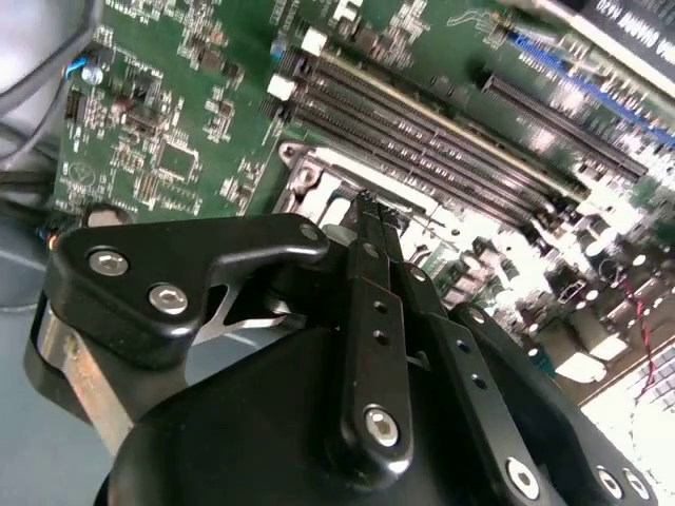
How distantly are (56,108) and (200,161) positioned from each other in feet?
0.24

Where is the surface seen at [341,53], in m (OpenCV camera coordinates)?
(0.002, -0.078, 0.165)

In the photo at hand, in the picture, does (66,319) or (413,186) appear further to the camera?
(413,186)

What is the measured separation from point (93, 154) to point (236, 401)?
179mm

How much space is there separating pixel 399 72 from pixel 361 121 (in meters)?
0.03

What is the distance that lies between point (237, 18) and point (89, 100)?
0.08m

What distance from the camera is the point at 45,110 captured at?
0.652ft

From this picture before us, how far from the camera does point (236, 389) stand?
66 mm

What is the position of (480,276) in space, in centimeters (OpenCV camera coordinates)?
(8.0, 1.4, 23.1)

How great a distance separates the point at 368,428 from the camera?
61mm

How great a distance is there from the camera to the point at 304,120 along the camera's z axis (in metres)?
0.18

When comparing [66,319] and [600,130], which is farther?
[600,130]

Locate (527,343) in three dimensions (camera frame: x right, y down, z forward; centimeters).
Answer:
(11.8, 5.7, 25.5)

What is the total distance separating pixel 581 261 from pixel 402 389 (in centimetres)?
19.9

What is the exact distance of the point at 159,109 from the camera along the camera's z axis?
183mm

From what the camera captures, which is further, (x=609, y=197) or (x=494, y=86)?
(x=609, y=197)

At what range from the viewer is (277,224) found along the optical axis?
0.11m

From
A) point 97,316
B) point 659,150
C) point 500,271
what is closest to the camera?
point 97,316

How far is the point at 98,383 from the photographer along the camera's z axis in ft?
0.22

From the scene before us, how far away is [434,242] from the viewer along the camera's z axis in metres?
0.22

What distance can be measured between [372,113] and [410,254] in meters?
0.08

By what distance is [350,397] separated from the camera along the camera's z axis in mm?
65

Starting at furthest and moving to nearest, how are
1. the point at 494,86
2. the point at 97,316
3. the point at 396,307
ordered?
the point at 494,86
the point at 396,307
the point at 97,316
